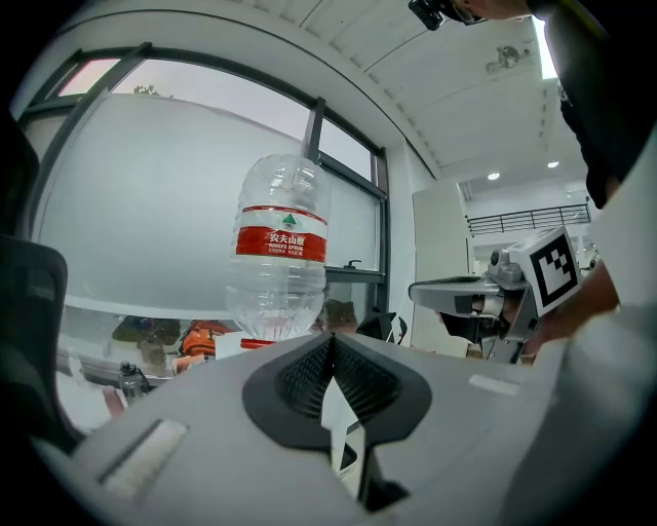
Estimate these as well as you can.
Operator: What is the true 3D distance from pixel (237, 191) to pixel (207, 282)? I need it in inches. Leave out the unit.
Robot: 19.0
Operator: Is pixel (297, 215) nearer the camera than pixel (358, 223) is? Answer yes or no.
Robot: yes
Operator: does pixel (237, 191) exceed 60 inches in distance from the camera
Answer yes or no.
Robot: no
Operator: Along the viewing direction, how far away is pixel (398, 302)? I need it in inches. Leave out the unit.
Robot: 49.1
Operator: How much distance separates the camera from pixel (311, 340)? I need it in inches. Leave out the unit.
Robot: 3.8
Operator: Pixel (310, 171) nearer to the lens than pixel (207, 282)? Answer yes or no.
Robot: yes
